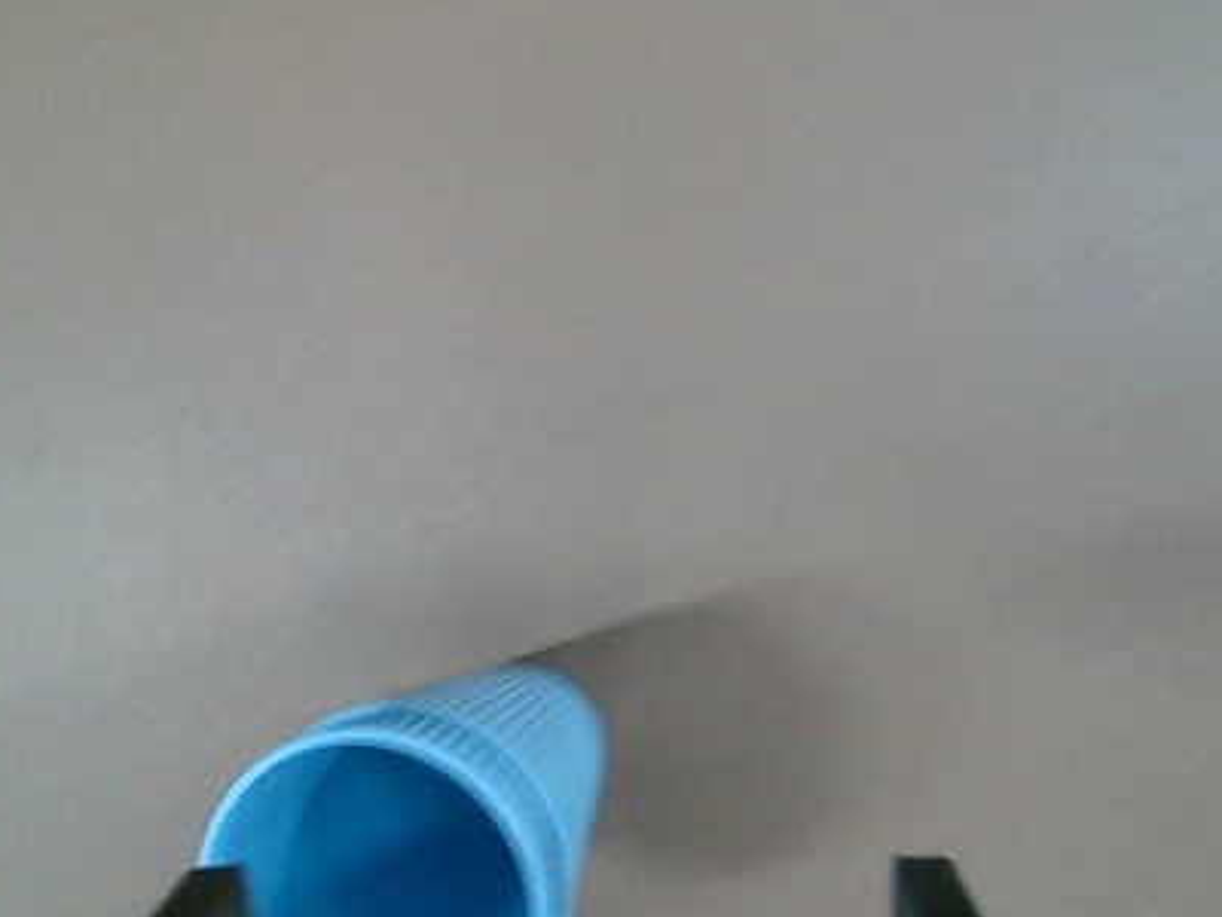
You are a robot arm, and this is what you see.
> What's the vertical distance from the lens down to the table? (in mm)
The camera is at 372 mm.
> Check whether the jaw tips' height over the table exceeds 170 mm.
Yep
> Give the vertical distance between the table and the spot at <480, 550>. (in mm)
It's 0 mm up.
